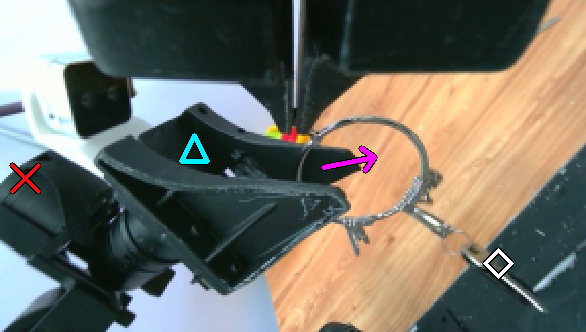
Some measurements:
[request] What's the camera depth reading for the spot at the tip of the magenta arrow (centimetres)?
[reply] 58.9
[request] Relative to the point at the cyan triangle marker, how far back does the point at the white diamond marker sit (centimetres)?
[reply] 12.6
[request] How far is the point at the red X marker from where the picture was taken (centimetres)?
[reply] 19.1
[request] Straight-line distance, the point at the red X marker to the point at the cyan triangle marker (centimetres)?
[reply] 11.0
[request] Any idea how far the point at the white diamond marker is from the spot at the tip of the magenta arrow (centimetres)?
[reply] 29.8
